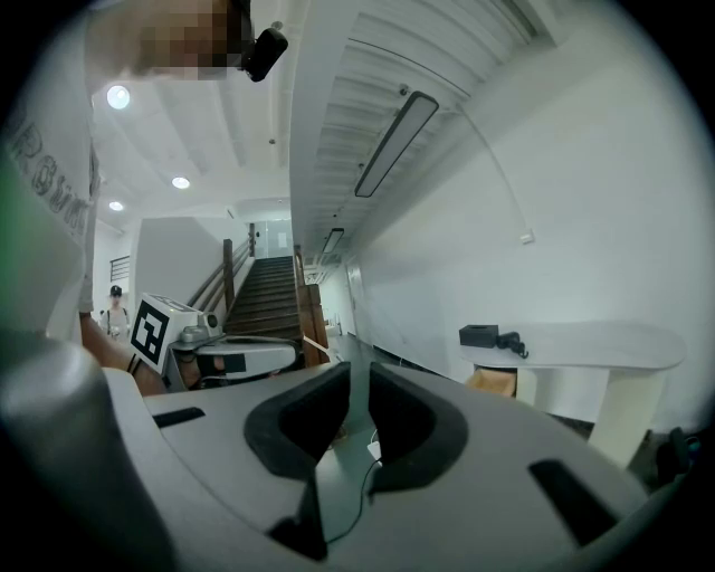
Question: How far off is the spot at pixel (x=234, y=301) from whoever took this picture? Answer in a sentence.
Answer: The camera is 9 feet from the spot at pixel (x=234, y=301).

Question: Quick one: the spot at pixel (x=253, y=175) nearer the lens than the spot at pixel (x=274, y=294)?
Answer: no

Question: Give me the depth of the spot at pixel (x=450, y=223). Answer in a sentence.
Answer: I'd say 5 feet.

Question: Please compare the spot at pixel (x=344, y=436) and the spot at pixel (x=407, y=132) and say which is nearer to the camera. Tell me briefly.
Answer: Should be the spot at pixel (x=407, y=132).

